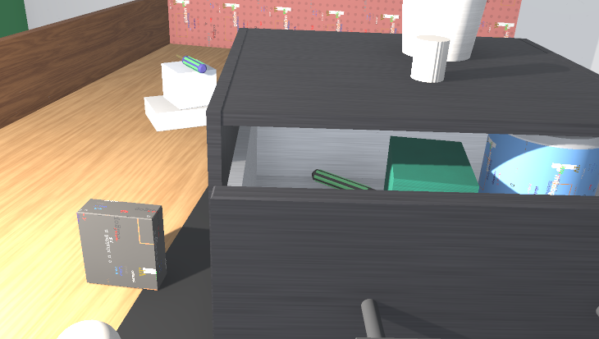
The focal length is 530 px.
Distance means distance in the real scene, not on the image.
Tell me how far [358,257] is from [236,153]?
117mm

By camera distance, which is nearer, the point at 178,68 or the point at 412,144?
the point at 412,144

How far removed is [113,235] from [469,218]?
0.402 metres

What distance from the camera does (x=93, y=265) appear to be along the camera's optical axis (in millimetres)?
558

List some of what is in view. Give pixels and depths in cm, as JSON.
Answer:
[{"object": "screwdriver", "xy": [193, 63], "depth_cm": 96.8}, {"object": "box", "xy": [187, 84], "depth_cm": 97.2}, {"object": "cap", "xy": [430, 58], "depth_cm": 37.1}]

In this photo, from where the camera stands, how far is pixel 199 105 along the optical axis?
1.002 metres

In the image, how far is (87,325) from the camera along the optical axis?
43.2cm

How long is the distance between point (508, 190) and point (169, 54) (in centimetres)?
131.1

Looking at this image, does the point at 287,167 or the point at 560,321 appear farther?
the point at 287,167

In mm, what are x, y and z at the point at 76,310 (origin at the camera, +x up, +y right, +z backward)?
(-141, -223, -532)

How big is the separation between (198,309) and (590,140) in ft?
1.266

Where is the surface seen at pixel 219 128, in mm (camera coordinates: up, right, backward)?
(24, -46, -306)

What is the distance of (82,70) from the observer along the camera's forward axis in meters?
1.186

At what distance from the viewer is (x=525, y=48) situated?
502 millimetres

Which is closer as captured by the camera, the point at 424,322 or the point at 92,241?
the point at 424,322

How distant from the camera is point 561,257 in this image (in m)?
0.251

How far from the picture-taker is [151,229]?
0.531 metres

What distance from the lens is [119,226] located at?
0.534m
